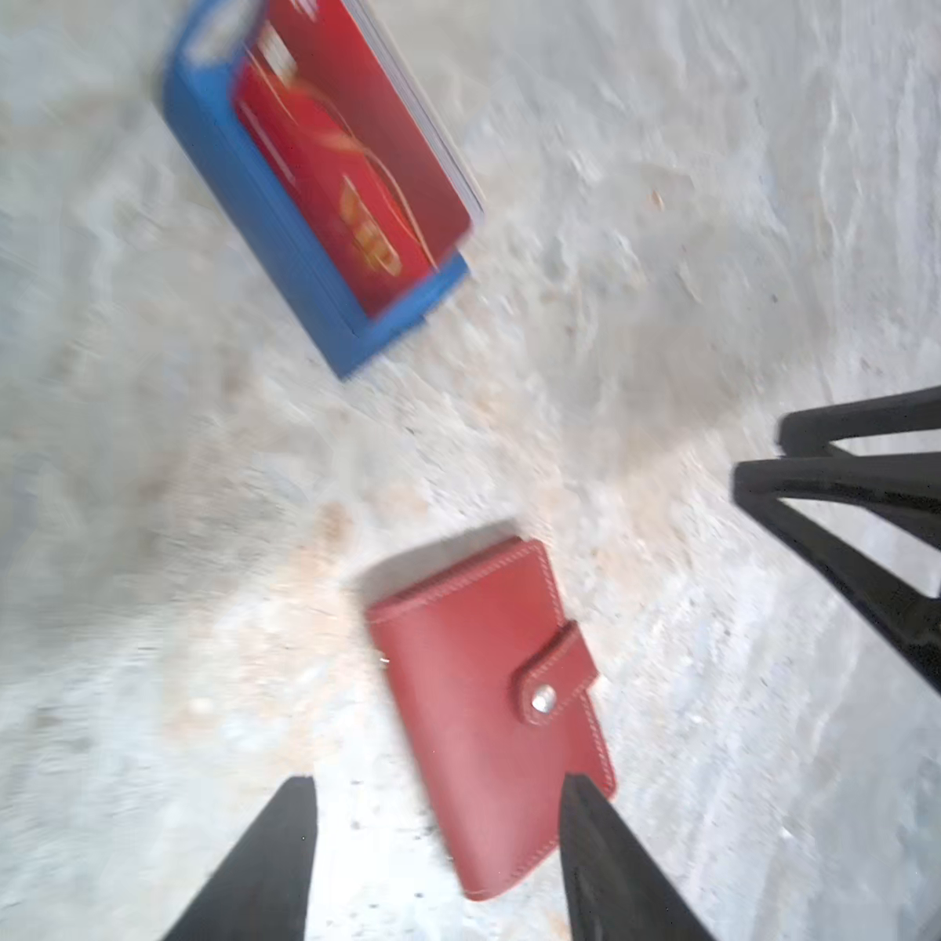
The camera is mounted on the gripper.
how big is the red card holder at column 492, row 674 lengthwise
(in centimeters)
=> approx. 11 centimeters
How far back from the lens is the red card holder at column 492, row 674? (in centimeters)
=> approx. 20 centimeters
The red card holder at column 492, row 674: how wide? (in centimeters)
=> approx. 8 centimeters
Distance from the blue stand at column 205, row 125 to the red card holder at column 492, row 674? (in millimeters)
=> approx. 201 millimeters
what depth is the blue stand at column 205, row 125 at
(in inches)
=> approx. 7 inches
